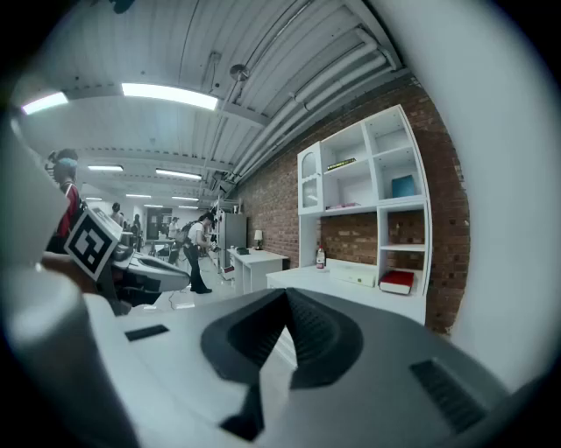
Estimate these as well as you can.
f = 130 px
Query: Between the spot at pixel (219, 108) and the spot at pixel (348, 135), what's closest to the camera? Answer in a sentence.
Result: Looking at the spot at pixel (219, 108) and the spot at pixel (348, 135), what sits nearer the lens is the spot at pixel (348, 135).
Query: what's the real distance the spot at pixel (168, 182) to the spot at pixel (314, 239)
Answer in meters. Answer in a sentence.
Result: The actual distance between the spot at pixel (168, 182) and the spot at pixel (314, 239) is close to 5.25 m.
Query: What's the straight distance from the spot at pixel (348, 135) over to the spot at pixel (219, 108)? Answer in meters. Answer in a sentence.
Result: The vector from the spot at pixel (348, 135) to the spot at pixel (219, 108) has a length of 1.71 m.
